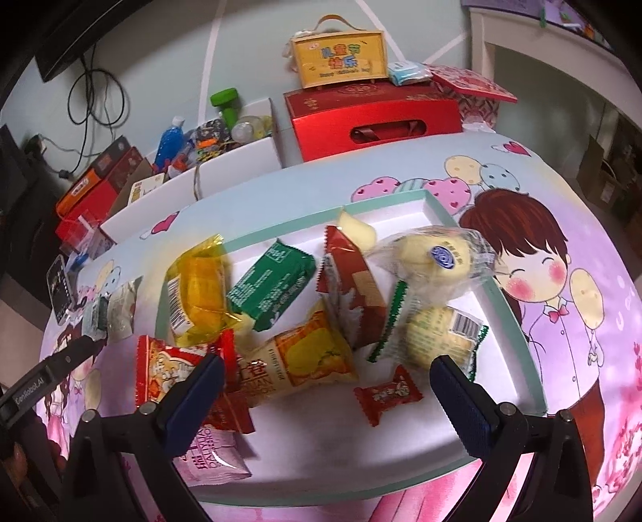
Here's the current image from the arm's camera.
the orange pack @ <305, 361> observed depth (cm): 15.1
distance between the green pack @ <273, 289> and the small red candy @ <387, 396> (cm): 11.9
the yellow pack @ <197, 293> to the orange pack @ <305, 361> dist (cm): 11.0
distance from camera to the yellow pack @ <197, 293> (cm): 18.7
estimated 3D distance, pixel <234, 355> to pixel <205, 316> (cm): 5.2
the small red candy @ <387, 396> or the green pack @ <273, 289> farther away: green pack
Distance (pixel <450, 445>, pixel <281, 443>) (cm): 12.4
